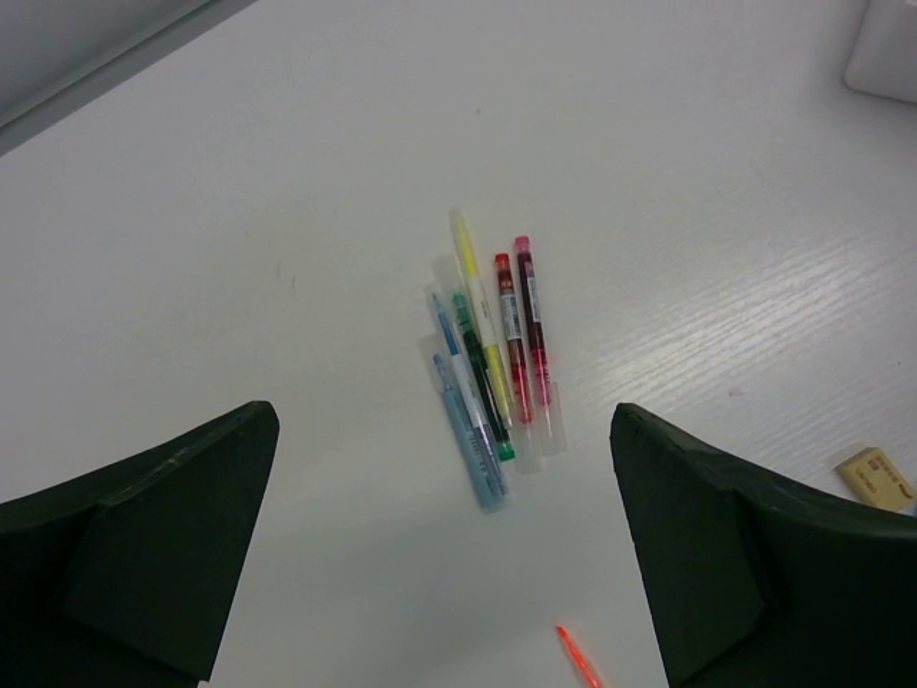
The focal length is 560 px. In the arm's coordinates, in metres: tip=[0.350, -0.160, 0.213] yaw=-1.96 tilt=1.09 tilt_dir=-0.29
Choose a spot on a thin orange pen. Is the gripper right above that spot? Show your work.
Thin orange pen: pixel (575, 652)
Going straight down, the gripper lands at: (517, 441)
Error right in the picture ≈ 0.031 m
Error up in the picture ≈ -0.122 m
Picture right, in the arm's axes = (cos(yaw), sin(yaw)) = (cos(-1.96), sin(-1.96)) = (-0.379, -0.925)
Picture up, in the arm's axes = (-sin(yaw), cos(yaw)) = (0.925, -0.379)
Move = error right * picture right + error up * picture up = 0.031 * (-0.379, -0.925) + (-0.122) * (0.925, -0.379) = (-0.125, 0.018) m
Goal = tip + move = (0.350, -0.160) + (-0.125, 0.018) = (0.225, -0.142) m
Distance to move = sqrt((-0.125)^2 + 0.018^2) = 0.126 m
Lined up (within 0.02 m)? 0.126 >= 0.02, so no
